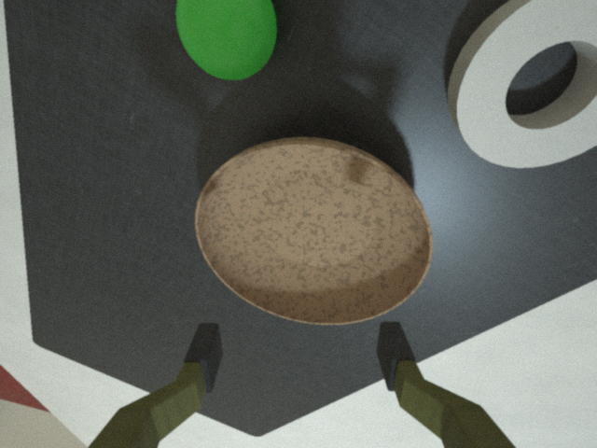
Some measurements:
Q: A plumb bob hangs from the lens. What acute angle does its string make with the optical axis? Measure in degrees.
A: 39°.
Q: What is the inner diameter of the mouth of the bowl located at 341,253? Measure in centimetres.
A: 13.1 centimetres.
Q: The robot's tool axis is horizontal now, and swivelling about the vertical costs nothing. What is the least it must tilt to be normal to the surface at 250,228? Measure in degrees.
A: 64°.
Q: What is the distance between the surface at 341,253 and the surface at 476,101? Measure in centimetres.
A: 11.6 centimetres.
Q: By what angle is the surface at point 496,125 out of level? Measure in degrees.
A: 0°.
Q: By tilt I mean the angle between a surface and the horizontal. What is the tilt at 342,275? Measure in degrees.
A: 29°.
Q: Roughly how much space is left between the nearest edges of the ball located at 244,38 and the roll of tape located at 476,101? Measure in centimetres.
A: 7.8 centimetres.
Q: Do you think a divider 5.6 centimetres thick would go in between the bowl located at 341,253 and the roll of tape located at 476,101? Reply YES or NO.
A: NO.
